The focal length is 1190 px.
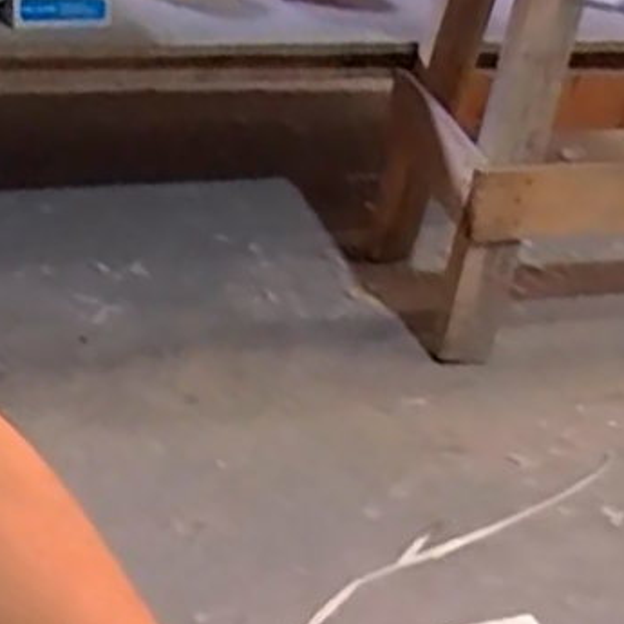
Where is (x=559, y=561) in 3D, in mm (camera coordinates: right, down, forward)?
(217, 219, 1054)

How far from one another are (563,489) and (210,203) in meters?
0.783

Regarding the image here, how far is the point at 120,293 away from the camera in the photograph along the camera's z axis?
1.446 m

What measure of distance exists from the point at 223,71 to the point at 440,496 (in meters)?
0.605

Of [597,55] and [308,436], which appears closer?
[308,436]

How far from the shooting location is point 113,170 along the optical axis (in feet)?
6.285

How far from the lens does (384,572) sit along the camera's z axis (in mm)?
1012

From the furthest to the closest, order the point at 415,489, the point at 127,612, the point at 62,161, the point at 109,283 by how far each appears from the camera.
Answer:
the point at 62,161 > the point at 109,283 > the point at 415,489 > the point at 127,612

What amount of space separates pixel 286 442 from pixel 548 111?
1.470ft

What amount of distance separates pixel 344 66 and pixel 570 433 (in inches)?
19.87

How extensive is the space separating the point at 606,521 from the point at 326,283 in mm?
521

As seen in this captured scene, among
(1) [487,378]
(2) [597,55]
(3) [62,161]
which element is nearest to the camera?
(1) [487,378]

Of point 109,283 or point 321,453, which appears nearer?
point 321,453

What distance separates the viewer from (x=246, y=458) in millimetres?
1156

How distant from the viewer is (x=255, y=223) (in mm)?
1679

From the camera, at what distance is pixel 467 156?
1.318 m

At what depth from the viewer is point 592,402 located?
4.369 ft

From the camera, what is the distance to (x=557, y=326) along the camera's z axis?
149.1 cm

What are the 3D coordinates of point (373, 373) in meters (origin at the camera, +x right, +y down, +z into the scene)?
(0.069, 0.069, 1.339)

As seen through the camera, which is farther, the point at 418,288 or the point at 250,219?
the point at 250,219

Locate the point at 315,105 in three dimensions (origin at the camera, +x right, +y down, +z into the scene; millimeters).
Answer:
(5, -308, 1781)

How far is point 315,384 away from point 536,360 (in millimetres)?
269

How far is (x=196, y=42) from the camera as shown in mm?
1484
